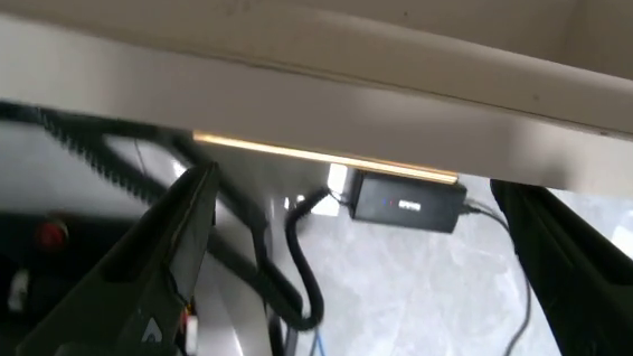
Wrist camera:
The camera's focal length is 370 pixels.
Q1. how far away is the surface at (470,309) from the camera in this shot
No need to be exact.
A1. Roughly 0.83 m

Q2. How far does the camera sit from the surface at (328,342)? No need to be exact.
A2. Roughly 0.85 m

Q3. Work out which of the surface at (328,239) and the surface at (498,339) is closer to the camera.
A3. The surface at (328,239)

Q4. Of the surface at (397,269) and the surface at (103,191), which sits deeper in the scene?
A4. The surface at (397,269)

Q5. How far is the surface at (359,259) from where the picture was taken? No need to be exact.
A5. Roughly 0.75 m

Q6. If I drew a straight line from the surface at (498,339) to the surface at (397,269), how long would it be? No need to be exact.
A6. Roughly 0.36 m

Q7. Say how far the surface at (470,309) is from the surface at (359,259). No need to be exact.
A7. Roughly 0.31 m

